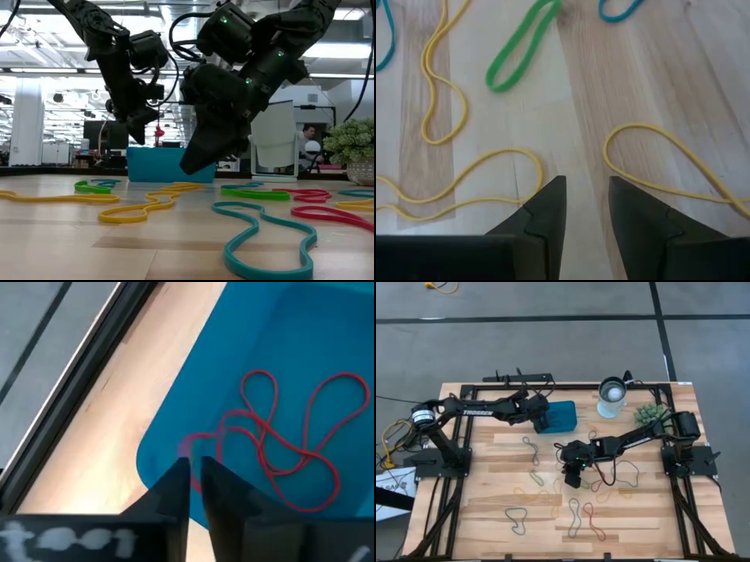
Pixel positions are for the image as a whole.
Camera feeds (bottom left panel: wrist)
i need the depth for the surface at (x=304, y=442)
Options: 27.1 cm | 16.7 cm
16.7 cm
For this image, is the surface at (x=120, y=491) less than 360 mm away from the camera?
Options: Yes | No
Yes
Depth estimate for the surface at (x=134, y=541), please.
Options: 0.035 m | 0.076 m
0.035 m
